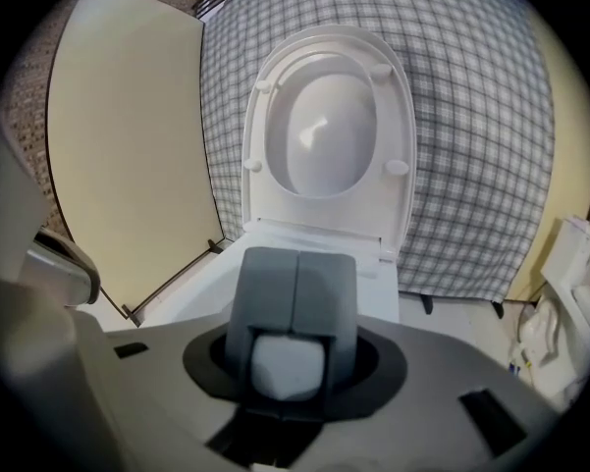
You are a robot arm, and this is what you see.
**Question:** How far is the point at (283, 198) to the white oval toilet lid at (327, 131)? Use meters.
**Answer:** About 0.182 meters, straight-line.

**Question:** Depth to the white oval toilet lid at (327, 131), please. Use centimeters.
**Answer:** Close to 28.1 centimeters.

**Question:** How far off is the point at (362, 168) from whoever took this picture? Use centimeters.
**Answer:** The camera is 27.1 centimeters from the point at (362, 168).

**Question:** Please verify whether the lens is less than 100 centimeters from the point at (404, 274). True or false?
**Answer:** True

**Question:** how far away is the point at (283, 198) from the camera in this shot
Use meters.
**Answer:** 0.322 meters.

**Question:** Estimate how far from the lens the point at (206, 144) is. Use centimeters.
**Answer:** About 80.3 centimeters from the camera.

